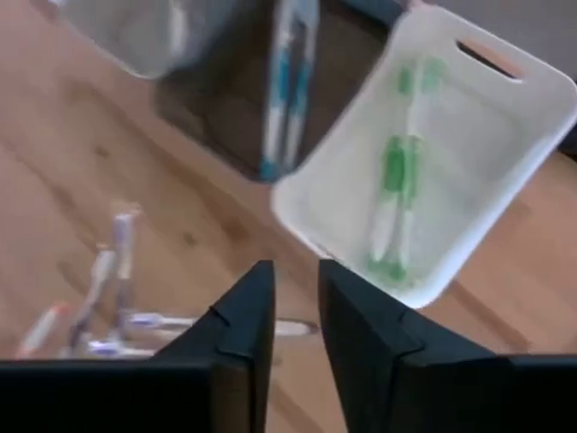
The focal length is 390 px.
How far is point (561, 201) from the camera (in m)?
0.32
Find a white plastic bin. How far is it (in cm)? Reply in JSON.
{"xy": [494, 120], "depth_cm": 33.0}
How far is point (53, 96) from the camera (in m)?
0.45
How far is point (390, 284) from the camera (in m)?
0.33
